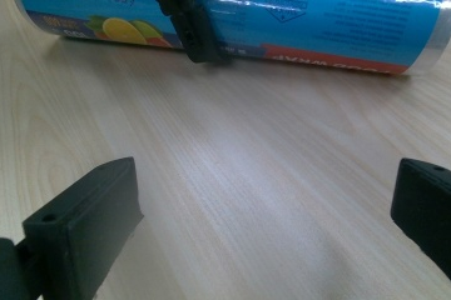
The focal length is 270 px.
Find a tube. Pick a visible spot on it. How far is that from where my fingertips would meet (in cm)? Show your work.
Where the fingertips would meet: pixel (261, 165), depth ≈ 11.2 cm
Tube: pixel (326, 28), depth ≈ 16.9 cm
Forward = object depth - fingertip depth = 16.9 - 11.2 = 5.7 cm
Right of the fingertips ≈ 4.5 cm
Down from the fingertips ≈ -8.3 cm
Distance = √(forward² + right² + down²) = √(5.7² + 4.5² + (-8.3)²) = 11.0 cm
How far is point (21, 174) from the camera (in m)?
0.169
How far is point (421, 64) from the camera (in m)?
0.172
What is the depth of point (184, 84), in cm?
20.5
